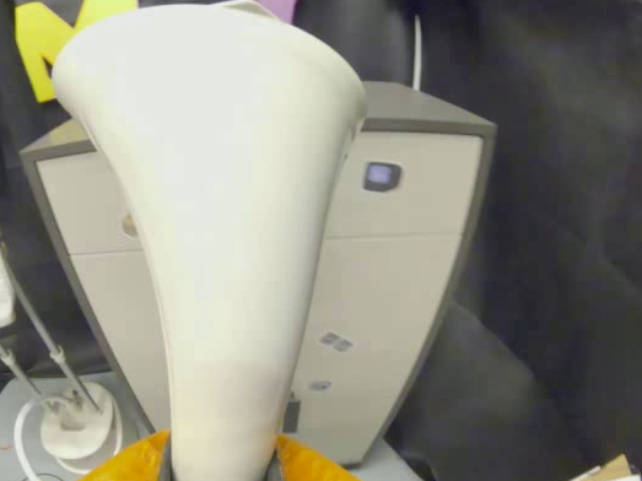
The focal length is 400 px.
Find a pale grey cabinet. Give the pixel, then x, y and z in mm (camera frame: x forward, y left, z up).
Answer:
(398, 284), at (507, -102, -62)

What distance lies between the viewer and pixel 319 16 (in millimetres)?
768

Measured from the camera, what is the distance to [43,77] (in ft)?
2.095

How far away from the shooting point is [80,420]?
854 mm

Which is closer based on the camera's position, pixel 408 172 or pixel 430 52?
pixel 408 172

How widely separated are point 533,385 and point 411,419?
44.7 cm

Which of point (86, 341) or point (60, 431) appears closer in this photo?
point (60, 431)

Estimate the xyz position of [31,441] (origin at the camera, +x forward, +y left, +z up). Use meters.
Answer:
(0.907, 0.953, -0.789)

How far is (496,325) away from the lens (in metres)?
0.788

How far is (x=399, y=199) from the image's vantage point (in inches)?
16.87

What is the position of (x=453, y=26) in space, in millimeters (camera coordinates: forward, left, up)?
(657, -304, 499)

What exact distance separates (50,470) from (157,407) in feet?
2.483

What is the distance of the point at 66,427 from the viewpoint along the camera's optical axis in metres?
0.832

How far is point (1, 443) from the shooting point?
89.0cm

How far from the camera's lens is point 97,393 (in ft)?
3.189

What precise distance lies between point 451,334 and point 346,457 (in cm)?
44.2

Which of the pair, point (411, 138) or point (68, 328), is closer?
point (411, 138)

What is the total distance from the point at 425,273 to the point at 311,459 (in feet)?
1.357
